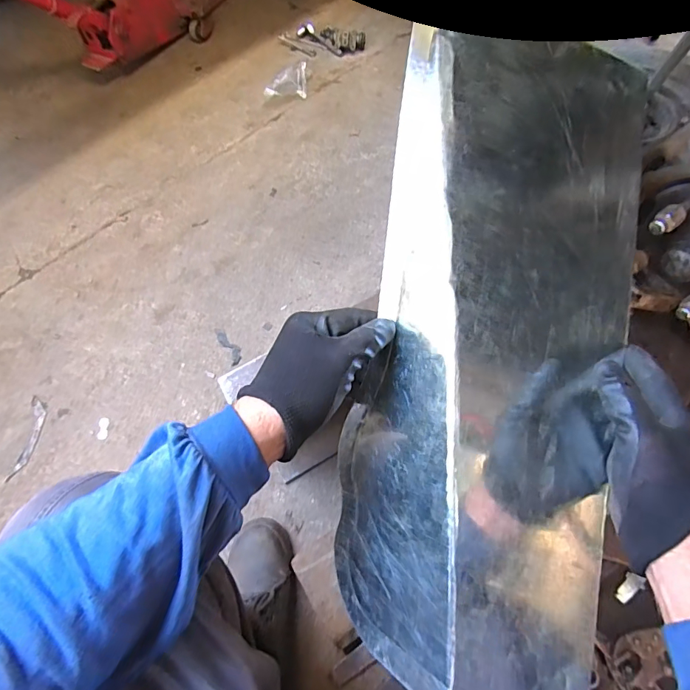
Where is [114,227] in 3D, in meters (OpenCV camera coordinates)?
(-0.624, -0.316, 1.186)

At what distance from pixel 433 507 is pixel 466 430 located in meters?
0.066

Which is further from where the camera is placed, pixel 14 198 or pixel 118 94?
pixel 118 94

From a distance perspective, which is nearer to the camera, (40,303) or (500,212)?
(500,212)

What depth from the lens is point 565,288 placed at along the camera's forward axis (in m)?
0.380

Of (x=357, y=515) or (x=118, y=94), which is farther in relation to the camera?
(x=118, y=94)

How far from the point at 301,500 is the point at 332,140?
3.169 feet

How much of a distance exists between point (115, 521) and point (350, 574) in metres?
0.231

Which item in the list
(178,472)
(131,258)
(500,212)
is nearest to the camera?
(178,472)

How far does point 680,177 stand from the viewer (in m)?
0.456

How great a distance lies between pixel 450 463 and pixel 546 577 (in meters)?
0.136

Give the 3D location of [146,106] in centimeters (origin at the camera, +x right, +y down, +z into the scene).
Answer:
(-63.2, -75.9, 139.8)

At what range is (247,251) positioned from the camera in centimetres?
109.6

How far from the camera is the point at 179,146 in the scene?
1305 mm

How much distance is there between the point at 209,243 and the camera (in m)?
1.115

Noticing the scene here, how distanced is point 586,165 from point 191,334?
2.759 feet

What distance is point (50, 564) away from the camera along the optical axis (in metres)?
0.263

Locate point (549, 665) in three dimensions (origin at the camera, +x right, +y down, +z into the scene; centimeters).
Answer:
(16.9, 26.6, 36.4)

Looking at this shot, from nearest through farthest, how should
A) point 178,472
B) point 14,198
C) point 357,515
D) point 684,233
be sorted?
point 178,472
point 357,515
point 684,233
point 14,198

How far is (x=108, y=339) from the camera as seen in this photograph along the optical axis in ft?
3.346

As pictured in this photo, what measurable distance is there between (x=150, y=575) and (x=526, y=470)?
0.949ft

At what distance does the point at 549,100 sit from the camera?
0.387 m

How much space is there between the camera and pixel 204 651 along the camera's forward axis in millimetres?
365
